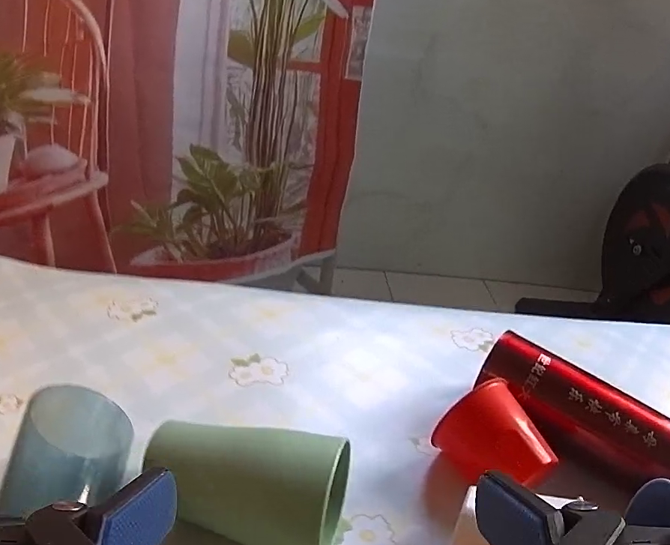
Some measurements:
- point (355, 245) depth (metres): 1.522
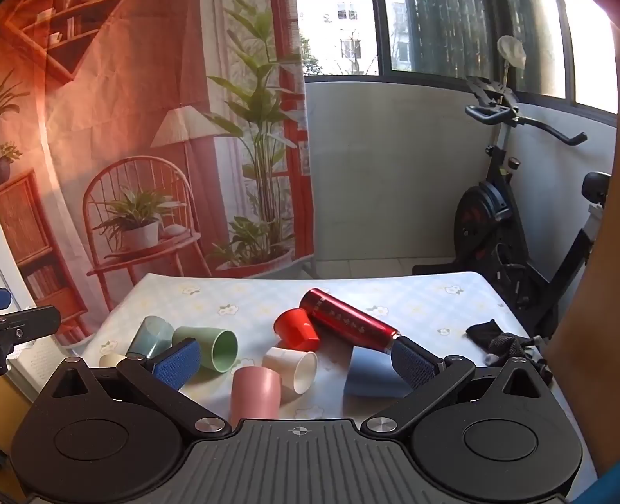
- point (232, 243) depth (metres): 1.138
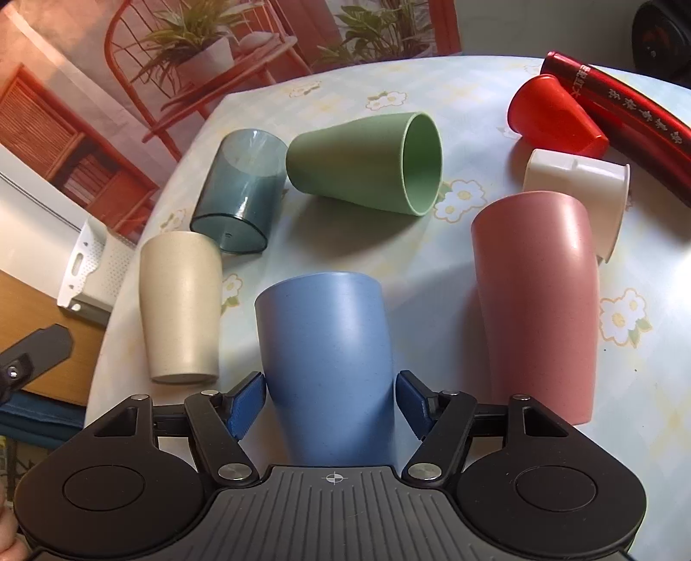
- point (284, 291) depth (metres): 0.119
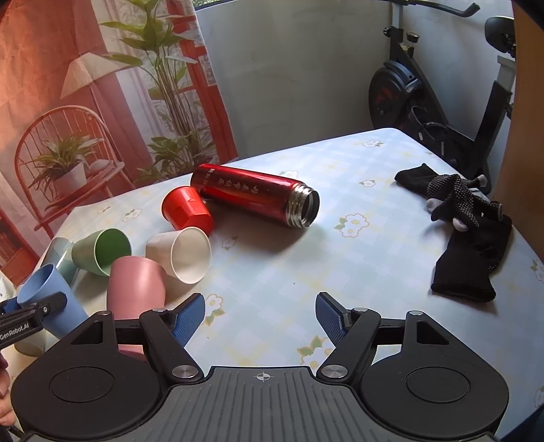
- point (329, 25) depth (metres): 0.935
